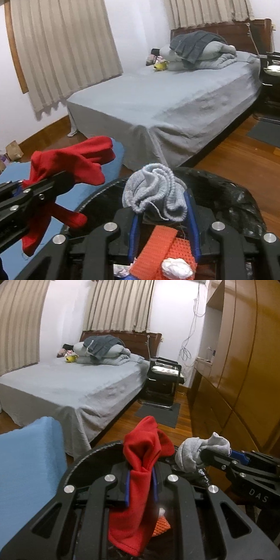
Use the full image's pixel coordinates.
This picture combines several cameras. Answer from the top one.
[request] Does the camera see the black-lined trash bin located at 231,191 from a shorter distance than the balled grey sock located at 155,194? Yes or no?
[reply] no
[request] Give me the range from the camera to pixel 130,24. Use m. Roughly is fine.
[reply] 2.74 metres
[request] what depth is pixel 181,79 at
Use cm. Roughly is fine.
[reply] 131 centimetres
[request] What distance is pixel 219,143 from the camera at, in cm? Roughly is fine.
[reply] 122 centimetres
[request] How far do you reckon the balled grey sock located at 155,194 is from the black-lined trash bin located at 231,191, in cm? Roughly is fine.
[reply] 21 centimetres
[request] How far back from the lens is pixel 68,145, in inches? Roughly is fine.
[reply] 79 inches
